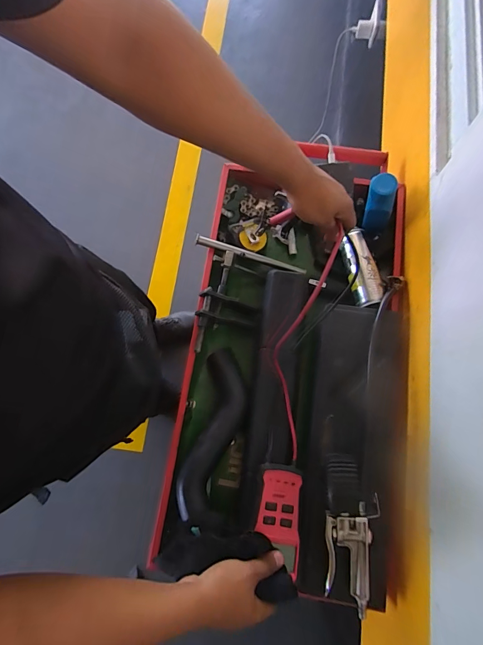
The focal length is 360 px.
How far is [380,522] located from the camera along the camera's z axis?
0.510 meters

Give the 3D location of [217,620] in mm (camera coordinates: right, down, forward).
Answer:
(-26, 325, 389)

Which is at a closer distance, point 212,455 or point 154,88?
point 154,88

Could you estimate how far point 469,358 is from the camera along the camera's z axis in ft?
1.954

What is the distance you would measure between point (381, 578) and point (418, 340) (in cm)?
34.7

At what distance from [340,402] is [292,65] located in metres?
1.893

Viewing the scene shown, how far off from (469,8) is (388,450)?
71.8 centimetres

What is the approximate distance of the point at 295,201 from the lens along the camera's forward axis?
47.0 cm

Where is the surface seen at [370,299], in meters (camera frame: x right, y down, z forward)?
(0.219, -0.038, 0.602)

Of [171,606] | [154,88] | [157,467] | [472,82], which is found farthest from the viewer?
[157,467]

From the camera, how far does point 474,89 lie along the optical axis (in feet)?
1.758

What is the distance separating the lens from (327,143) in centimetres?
68.1

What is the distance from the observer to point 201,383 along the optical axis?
0.638m

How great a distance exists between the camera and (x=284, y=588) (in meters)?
0.465

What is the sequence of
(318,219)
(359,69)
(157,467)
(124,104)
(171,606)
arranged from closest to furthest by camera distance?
(124,104), (171,606), (318,219), (157,467), (359,69)

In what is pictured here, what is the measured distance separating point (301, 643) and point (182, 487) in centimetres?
90.9

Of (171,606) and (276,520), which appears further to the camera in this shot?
(276,520)

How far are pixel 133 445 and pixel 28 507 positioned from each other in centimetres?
34.6

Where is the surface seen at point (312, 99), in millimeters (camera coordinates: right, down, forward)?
(363, -1136, 1821)

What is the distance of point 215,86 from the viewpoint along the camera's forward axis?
1.040 feet

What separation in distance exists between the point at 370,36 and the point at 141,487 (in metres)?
1.505

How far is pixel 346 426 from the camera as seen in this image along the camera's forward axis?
0.539 meters

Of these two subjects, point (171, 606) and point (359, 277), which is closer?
point (171, 606)
